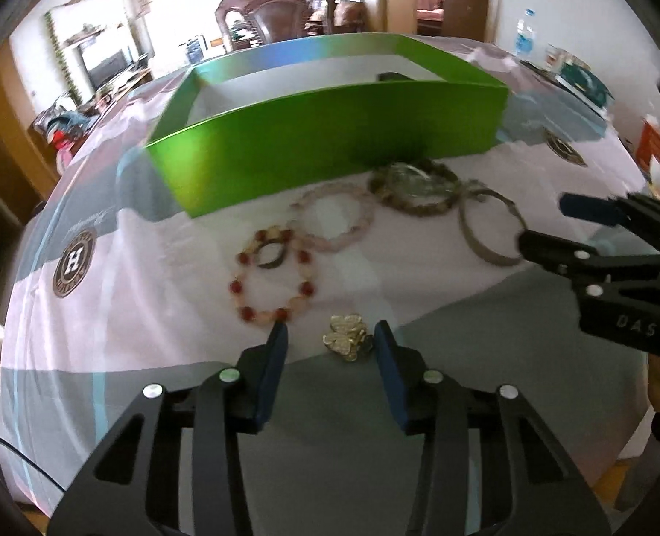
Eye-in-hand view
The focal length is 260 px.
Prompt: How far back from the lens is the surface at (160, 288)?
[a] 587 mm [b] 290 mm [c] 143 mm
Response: [c]

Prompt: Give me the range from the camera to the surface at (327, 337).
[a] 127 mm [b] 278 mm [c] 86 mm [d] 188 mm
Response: [a]

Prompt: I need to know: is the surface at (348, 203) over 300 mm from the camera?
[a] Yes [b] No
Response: [b]

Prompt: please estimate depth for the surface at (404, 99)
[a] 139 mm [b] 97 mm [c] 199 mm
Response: [a]

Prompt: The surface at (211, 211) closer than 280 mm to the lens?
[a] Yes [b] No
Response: [a]

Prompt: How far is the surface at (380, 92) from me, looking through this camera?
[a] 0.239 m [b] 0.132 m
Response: [b]

